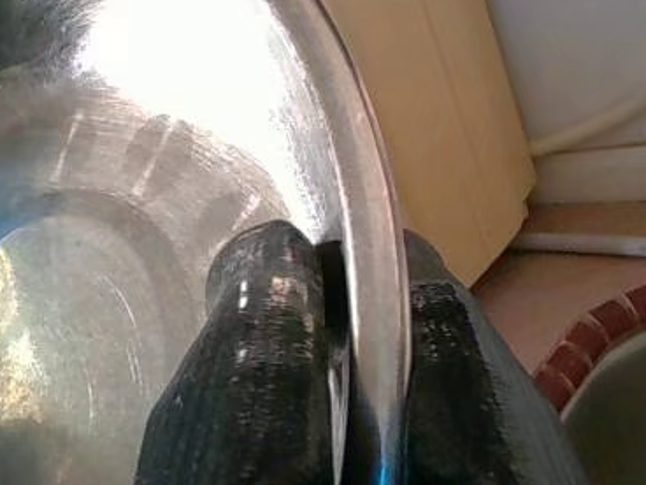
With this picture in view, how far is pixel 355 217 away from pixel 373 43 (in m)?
0.262

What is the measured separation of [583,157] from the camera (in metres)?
0.433

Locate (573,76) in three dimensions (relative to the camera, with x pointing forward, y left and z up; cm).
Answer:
(41.4, -14.7, 9.9)

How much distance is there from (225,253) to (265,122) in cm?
3.3

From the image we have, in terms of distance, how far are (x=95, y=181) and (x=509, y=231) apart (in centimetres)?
29.1

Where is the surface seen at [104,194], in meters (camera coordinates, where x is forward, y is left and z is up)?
(0.135, 0.043, 0.010)

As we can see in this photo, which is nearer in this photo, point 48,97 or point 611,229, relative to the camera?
point 48,97

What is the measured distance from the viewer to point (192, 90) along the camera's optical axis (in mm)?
121

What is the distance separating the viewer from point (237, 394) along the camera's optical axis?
0.060 metres

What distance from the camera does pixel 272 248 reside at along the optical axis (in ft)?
0.252

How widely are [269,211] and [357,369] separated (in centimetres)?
4.7

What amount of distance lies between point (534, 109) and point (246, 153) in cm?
36.4

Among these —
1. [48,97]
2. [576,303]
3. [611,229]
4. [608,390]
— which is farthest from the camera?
[611,229]

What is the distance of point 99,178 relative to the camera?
137 mm

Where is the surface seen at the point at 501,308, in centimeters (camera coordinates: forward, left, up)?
(37.8, -9.4, -3.5)

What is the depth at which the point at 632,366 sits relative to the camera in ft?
1.071

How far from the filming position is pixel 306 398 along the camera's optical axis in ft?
0.201

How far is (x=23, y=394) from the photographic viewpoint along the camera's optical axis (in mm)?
131

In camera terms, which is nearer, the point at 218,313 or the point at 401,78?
the point at 218,313

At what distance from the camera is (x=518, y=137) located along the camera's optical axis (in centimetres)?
42.5

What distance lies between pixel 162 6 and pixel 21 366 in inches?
2.89

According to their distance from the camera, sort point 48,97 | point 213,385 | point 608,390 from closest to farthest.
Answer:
point 213,385 → point 48,97 → point 608,390

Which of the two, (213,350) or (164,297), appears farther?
(164,297)
